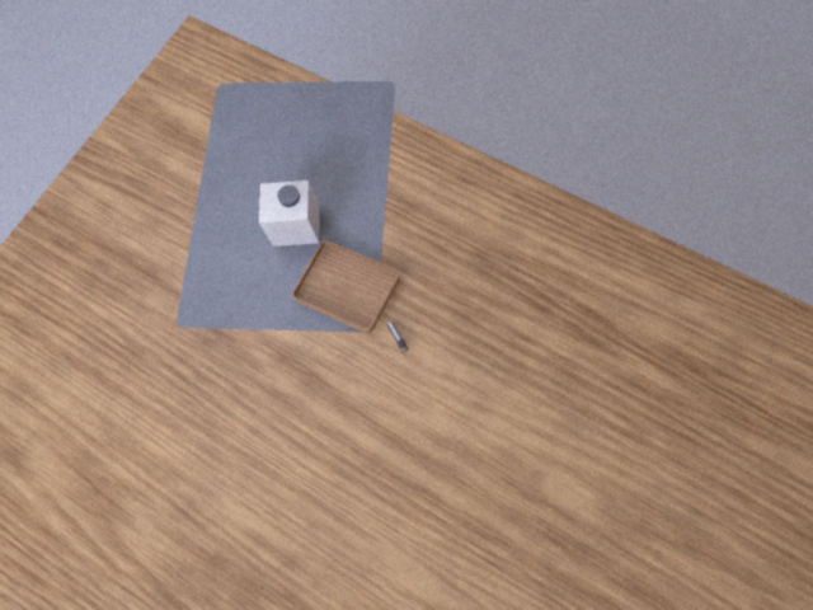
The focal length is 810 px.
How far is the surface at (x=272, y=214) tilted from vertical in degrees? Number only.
89

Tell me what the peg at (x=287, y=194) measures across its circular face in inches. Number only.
1.2

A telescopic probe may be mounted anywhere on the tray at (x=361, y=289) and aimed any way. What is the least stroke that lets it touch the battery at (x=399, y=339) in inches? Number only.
0.6

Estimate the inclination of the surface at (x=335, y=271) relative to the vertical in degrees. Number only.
90

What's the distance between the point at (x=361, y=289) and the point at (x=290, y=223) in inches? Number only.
5.1

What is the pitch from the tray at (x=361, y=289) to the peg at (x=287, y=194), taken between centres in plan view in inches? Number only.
4.9

